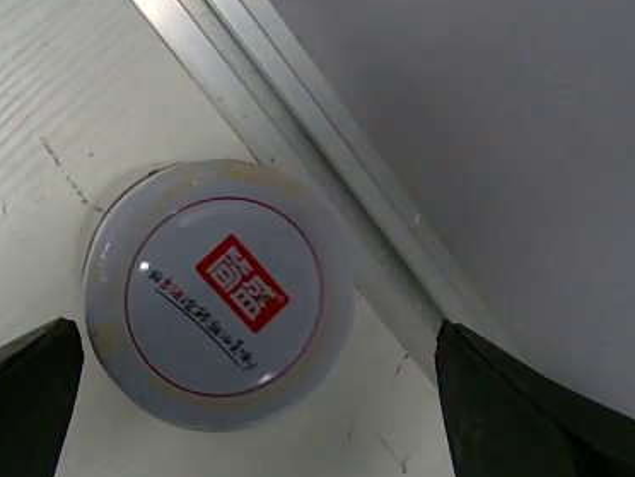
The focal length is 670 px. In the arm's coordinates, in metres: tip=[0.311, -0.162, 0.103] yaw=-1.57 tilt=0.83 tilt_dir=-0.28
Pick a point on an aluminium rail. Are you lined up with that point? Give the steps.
Aluminium rail: at (251, 67)
Where the gripper would land if it went straight down: (191, 284)
Error right in the image ≈ 0.025 m
Error up in the image ≈ 0.079 m
Image right, in the arm's axes = (cos(yaw), sin(yaw)) = (cos(-1.57), sin(-1.57)) = (0.001, -1.000)
Image up, in the arm's axes = (-sin(yaw), cos(yaw)) = (1.000, 0.001)
Move = error right · image right + error up · image up = 0.025 · (0.001, -1.000) + 0.079 · (1.000, 0.001) = (0.079, -0.025) m
Target = tip + move = (0.311, -0.162) + (0.079, -0.025) = (0.390, -0.187) m
Length of the move = √(0.079² + (-0.025)²) = 0.083 m
Lined up (within 0.02 m)? 0.083 ≥ 0.02, so no
